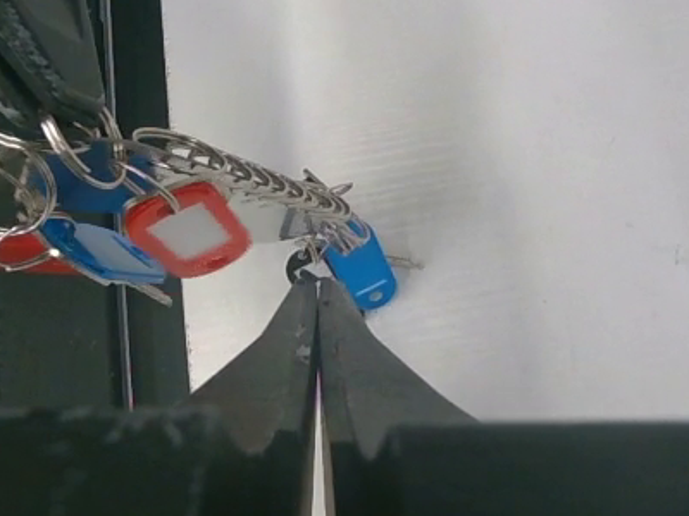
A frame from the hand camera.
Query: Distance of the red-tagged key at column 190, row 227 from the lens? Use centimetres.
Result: 13.9 centimetres.
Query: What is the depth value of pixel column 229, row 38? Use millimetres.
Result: 348 millimetres.
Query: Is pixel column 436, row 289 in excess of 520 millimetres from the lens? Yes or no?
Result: No.
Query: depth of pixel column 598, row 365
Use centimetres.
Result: 29.3 centimetres.
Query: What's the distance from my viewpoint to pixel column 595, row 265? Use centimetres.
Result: 30.0 centimetres.
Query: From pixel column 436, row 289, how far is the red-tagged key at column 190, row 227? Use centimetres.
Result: 18.5 centimetres.
